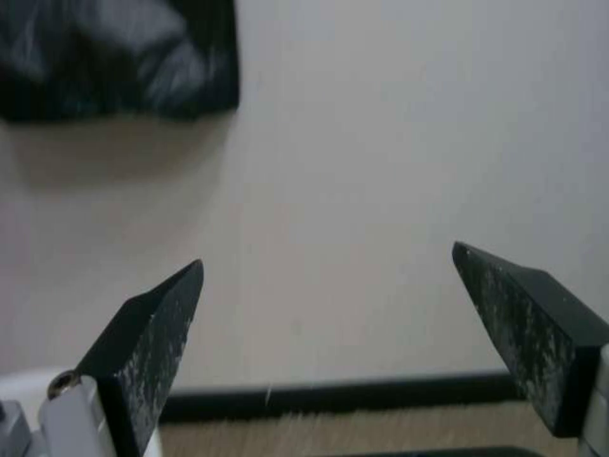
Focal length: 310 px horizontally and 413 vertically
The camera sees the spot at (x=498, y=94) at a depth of 434 millimeters.
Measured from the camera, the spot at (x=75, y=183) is 429 millimeters away.
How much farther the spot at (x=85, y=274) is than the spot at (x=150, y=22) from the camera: 130 millimeters.
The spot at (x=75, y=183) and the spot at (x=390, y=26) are 459 millimeters apart.
